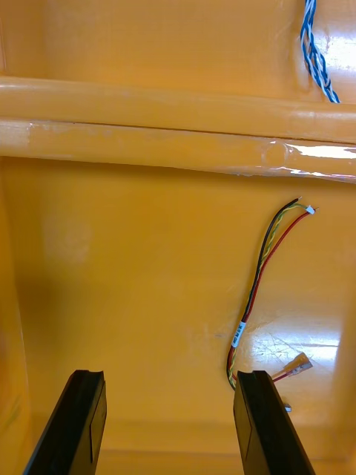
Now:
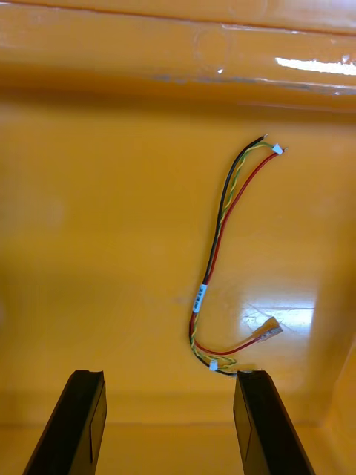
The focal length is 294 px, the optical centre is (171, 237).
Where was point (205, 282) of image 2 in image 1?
[243, 320]
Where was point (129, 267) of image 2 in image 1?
[178, 306]
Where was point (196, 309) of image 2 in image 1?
[234, 344]
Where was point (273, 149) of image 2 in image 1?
[306, 209]
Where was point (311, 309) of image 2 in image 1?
[337, 347]
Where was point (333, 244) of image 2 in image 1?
out of view
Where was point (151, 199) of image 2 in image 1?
[202, 248]
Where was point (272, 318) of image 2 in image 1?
[302, 353]
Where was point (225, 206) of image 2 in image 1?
[264, 255]
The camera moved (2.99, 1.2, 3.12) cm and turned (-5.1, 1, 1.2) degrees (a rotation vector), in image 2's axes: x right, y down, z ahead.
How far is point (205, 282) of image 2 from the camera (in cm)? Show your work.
Same point in image 1: (243, 320)
Lens distortion: small
Corrected for the turn = (243, 320) rotated by (5.1, -1, -1.2) degrees = (238, 291)
Shift in x = 238 - 205 = 33 px
Pixels from centre = 238 - 171 = 67 px
Depth = (focal length · move right - pixels from centre · move ahead) / shift = (294 · 2.99 - 67 · 3.12) / 33 = (879.06 - 209.04) / 33 = 670.02 / 33 = 20.3 cm
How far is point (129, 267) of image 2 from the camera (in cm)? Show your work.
Same point in image 1: (178, 306)
Lens distortion: small
Corrected for the turn = (178, 306) rotated by (5.1, -1, -1.2) degrees = (174, 279)
Shift in x = 174 - 129 = 45 px
Pixels from centre = 174 - 171 = 3 px
Depth = (focal length · move right - pixels from centre · move ahead) / shift = (294 · 2.99 - 3 · 3.12) / 45 = (879.06 - 9.36) / 45 = 869.7 / 45 = 19.3 cm
